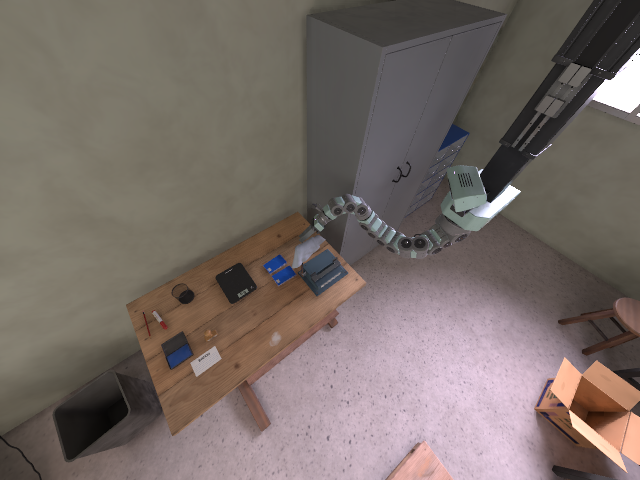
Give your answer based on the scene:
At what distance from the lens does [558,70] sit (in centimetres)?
70.0

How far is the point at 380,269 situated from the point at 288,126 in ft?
5.209

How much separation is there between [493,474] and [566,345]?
124.7 cm

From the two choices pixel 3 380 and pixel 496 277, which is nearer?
pixel 3 380

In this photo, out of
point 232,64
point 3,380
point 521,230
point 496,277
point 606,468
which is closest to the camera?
point 232,64

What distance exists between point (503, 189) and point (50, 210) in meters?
1.810

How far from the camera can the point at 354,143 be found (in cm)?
119.0

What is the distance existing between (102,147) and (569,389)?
288.0 cm

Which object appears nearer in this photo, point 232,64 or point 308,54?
point 232,64

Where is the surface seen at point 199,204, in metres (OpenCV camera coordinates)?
(-0.669, -0.197, 1.336)

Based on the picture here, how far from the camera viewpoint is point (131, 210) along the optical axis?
112.3 centimetres

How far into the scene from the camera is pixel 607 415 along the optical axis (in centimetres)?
163.3

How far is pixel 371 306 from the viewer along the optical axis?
7.092 feet

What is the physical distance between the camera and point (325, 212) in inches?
47.08

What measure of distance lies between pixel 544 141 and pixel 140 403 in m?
2.368

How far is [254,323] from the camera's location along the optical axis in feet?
4.249

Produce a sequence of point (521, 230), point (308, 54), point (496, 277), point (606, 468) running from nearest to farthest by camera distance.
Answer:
point (308, 54) < point (606, 468) < point (496, 277) < point (521, 230)

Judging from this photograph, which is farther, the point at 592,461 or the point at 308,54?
the point at 592,461

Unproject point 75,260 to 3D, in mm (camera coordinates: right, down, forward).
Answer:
(-1132, 95, 1114)

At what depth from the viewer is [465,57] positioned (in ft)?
3.958

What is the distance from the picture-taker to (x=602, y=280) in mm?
2416

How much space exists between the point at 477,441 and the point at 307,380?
4.021 ft

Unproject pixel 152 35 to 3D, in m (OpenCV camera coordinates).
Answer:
(-0.549, -0.670, 0.788)
